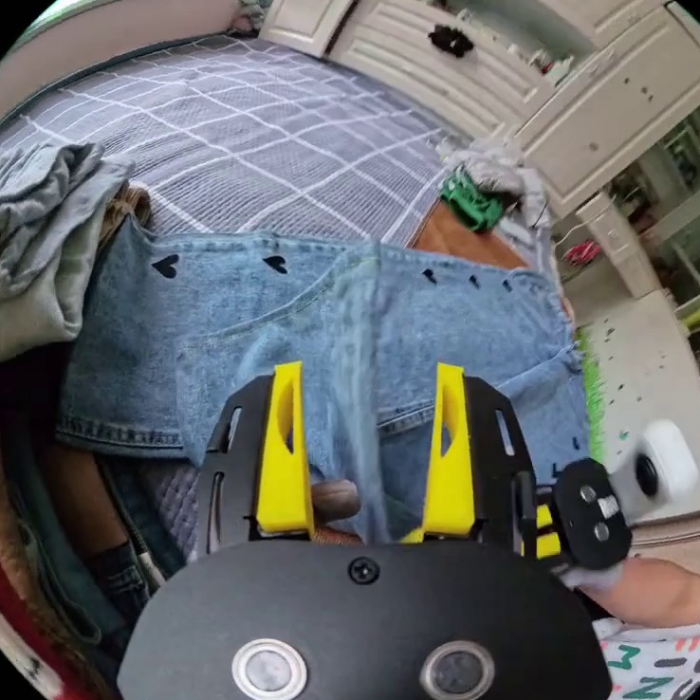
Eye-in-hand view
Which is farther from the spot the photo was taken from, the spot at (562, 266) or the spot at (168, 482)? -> spot at (562, 266)
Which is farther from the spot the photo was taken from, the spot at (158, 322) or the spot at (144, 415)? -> spot at (158, 322)
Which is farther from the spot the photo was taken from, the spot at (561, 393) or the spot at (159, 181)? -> spot at (561, 393)
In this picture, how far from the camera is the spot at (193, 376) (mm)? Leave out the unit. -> 422
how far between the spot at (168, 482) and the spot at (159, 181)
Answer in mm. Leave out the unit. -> 775
